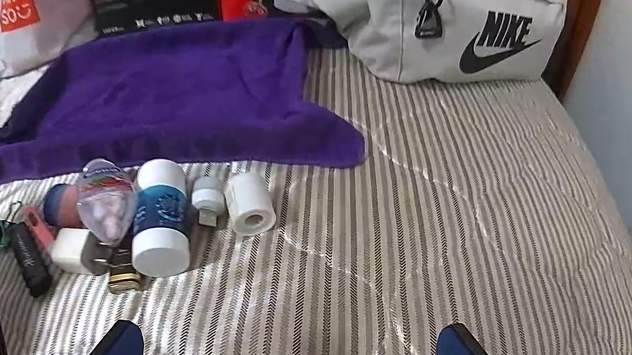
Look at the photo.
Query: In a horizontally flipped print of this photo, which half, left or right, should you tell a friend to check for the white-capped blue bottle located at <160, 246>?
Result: right
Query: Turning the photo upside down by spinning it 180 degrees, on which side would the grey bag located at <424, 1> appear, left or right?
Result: left
